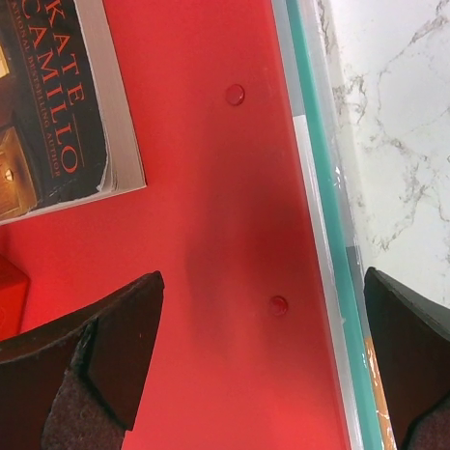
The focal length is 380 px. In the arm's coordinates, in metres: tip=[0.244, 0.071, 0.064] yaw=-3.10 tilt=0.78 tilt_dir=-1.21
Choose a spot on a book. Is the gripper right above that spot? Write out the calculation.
Book: at (44, 139)
Going straight down, the gripper lands at: (268, 275)
Error right in the image ≈ -0.108 m
Error up in the image ≈ 0.059 m
Image right, in the arm's axes = (cos(yaw), sin(yaw)) = (cos(-3.10), sin(-3.10)) = (-0.999, -0.042)
Image up, in the arm's axes = (-sin(yaw), cos(yaw)) = (0.042, -0.999)
Move = error right × image right + error up × image up = -0.108 × (-0.999, -0.042) + 0.059 × (0.042, -0.999) = (0.110, -0.054) m
Goal = tip + move = (0.244, 0.071) + (0.110, -0.054) = (0.354, 0.017) m
Length of the move = √(0.110² + (-0.054)²) = 0.123 m
Lined up (within 0.02 m)? 0.123 ≥ 0.02, so no
